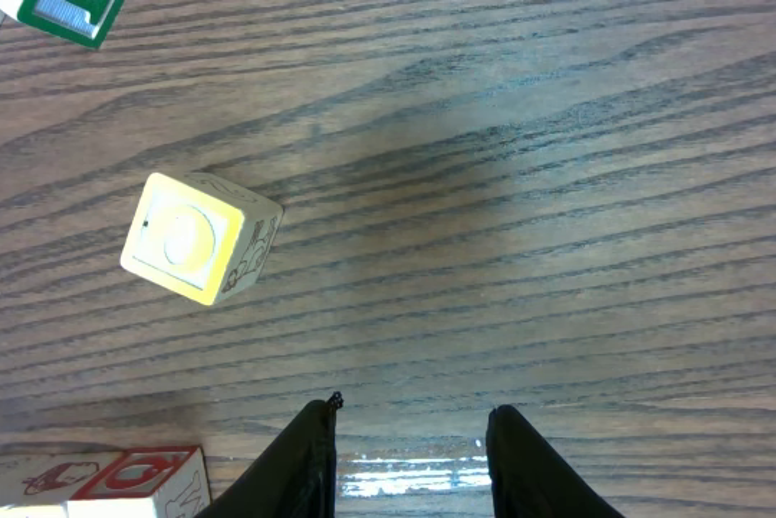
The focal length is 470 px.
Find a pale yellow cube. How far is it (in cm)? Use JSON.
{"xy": [206, 223], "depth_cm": 12.8}
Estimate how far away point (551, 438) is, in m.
0.164
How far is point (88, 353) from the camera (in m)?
0.171
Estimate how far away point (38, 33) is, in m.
0.154
